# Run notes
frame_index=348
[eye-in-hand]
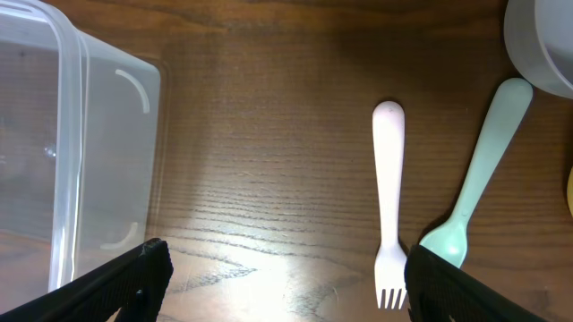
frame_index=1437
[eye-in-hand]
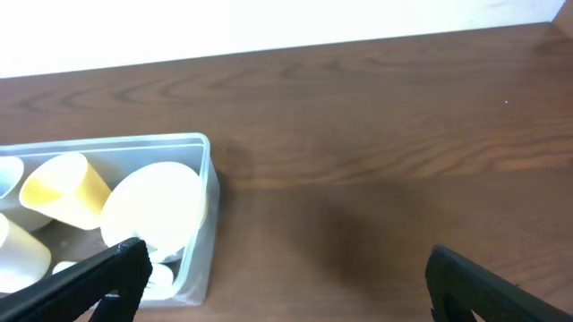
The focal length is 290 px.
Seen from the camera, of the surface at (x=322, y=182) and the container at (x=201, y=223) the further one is the surface at (x=322, y=182).
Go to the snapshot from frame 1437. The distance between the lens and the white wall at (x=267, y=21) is fifty-five centimetres.
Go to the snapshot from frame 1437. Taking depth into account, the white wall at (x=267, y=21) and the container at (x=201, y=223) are forty-one centimetres apart.
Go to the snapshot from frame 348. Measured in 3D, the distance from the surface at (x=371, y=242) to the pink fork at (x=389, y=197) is four centimetres.
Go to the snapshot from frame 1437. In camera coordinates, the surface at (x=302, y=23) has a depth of fifty-six centimetres.
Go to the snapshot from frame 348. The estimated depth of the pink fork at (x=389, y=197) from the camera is twenty-one centimetres.
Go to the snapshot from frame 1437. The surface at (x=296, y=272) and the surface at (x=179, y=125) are thirty-two centimetres apart.
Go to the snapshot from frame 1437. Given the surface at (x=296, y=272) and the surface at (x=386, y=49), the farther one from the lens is the surface at (x=386, y=49).
